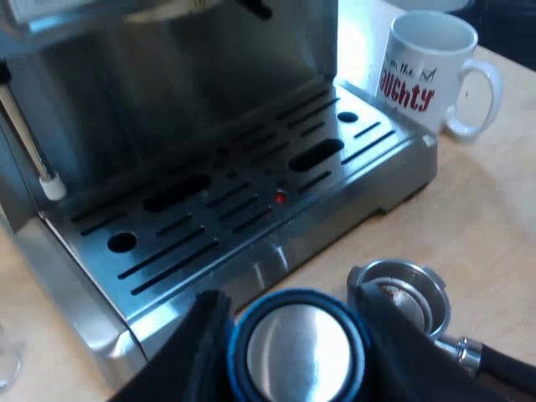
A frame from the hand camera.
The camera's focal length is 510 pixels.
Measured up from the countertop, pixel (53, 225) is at fifty-seven millimetres.
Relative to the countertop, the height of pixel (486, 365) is thirty-five millimetres.
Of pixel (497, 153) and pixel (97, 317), pixel (497, 153) is lower.
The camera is three hundred twenty-one millimetres above the countertop.
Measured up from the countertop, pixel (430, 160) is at thirty-nine millimetres.
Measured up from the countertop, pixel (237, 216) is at fifty-seven millimetres.
